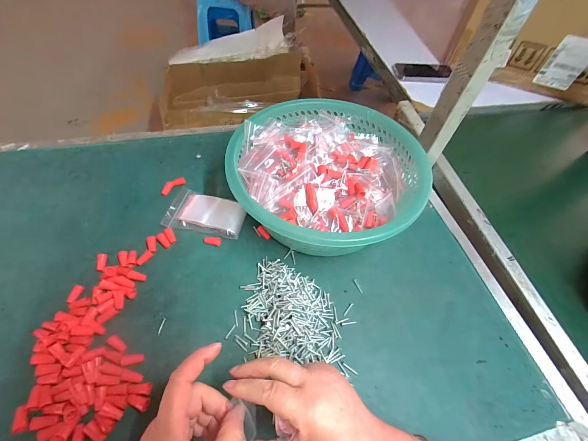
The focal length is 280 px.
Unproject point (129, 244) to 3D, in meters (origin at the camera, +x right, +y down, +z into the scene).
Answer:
(-0.236, 0.034, 0.407)

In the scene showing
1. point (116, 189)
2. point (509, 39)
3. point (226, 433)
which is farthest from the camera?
point (116, 189)

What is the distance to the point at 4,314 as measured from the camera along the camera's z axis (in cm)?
34.5

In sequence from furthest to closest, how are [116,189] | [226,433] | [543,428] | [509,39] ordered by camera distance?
[116,189], [509,39], [543,428], [226,433]

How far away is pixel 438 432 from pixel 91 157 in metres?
0.652

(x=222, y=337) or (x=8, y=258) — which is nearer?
(x=222, y=337)

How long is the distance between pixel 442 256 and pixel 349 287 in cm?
15.2

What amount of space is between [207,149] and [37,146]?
0.306 metres

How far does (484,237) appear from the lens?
0.443 meters

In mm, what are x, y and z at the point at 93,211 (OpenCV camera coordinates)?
(-314, -13, 441)

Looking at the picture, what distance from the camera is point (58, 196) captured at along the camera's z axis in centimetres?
45.6

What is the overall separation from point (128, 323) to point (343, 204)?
311mm

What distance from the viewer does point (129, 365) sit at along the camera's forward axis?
31.2 cm

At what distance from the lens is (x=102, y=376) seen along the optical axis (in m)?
0.304

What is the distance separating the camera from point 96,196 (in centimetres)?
45.9

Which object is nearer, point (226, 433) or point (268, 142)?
point (226, 433)

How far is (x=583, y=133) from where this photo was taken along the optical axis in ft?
2.190

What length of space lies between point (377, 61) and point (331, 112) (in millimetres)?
447

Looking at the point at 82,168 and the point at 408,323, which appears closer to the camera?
the point at 408,323

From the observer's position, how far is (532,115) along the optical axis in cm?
70.3

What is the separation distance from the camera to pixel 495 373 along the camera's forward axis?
337 mm

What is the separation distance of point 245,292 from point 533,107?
2.703 feet

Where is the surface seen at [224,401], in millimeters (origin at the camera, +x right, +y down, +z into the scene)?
(-61, 156, 245)
